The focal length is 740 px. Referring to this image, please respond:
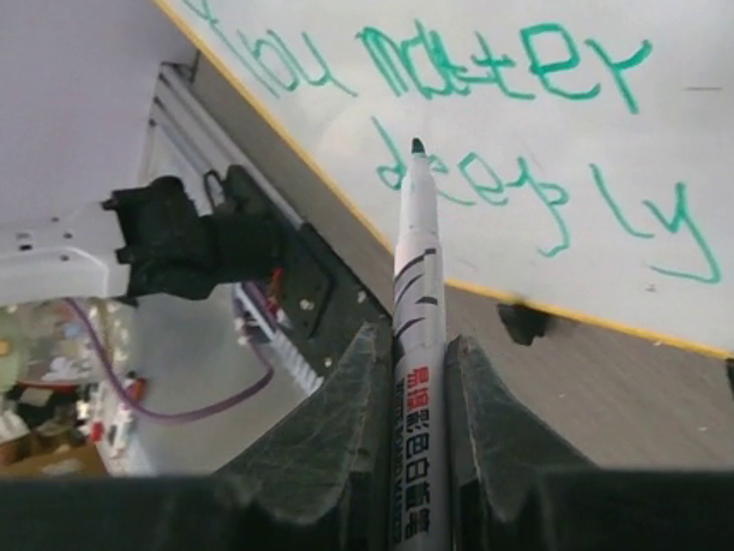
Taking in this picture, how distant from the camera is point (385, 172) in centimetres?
39.8

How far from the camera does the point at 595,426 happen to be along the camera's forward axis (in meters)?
0.432

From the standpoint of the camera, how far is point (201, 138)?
2.666 feet

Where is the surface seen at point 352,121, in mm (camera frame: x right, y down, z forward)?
(-6, -77, 368)

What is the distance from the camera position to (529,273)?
394mm

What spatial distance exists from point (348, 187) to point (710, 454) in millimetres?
253

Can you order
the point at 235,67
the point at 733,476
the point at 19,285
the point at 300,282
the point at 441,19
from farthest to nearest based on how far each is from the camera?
1. the point at 300,282
2. the point at 19,285
3. the point at 235,67
4. the point at 441,19
5. the point at 733,476

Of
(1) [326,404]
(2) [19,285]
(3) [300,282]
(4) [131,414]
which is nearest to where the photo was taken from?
(1) [326,404]

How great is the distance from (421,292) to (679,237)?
0.571 ft

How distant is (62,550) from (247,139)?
2.385ft

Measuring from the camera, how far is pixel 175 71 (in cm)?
86.8

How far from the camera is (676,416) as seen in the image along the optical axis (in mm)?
388

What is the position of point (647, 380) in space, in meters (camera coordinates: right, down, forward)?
(0.156, 0.058, 0.400)

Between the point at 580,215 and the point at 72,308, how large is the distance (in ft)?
2.699

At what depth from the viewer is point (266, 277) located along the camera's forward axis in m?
0.690

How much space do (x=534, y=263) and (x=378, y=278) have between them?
0.737ft

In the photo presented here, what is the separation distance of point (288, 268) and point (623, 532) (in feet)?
2.128

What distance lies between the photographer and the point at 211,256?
0.626 metres

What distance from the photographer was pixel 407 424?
0.118 meters

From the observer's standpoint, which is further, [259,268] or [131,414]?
[131,414]

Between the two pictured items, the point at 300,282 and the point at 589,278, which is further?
the point at 300,282

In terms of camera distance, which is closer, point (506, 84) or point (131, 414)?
point (506, 84)

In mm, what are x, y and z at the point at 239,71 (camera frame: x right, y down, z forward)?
(-67, -110, 403)
